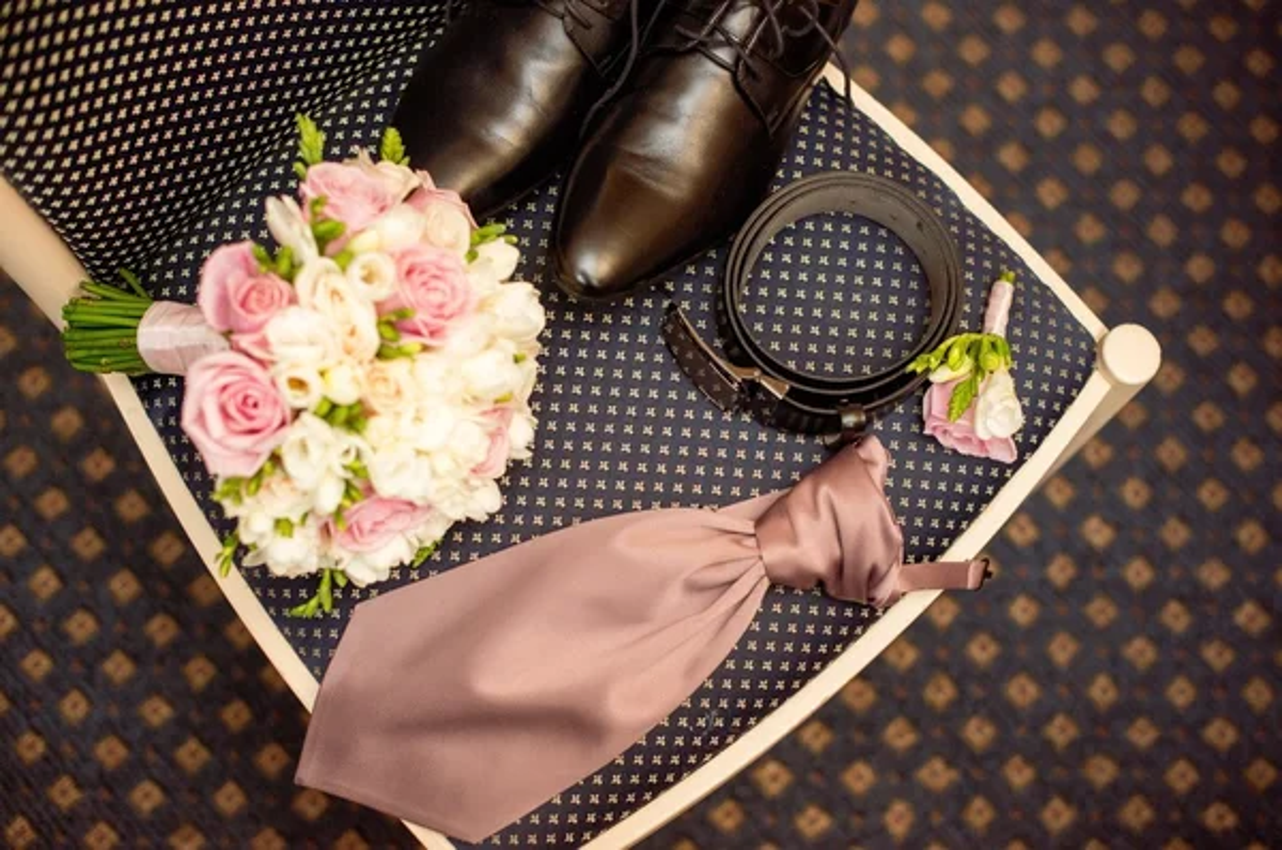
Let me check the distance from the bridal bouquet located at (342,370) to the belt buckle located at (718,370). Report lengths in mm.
250 mm
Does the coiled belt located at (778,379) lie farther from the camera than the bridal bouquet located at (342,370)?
yes
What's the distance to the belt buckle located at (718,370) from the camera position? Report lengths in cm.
96.0 cm
